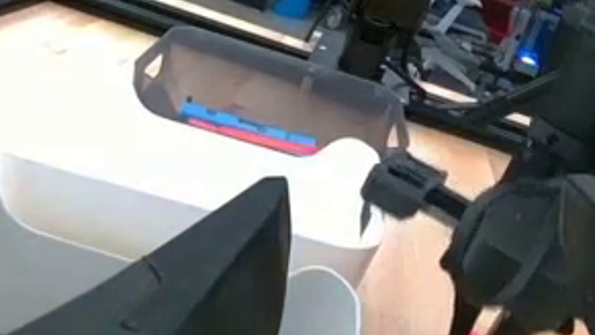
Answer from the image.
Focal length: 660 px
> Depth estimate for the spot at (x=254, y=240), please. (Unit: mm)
about 85 mm
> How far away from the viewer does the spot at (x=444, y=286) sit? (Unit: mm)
about 468 mm
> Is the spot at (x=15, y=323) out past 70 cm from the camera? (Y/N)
N
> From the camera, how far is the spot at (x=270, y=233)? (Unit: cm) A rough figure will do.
about 9 cm
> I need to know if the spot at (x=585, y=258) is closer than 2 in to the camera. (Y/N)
N
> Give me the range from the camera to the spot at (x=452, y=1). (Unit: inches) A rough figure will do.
about 162 in
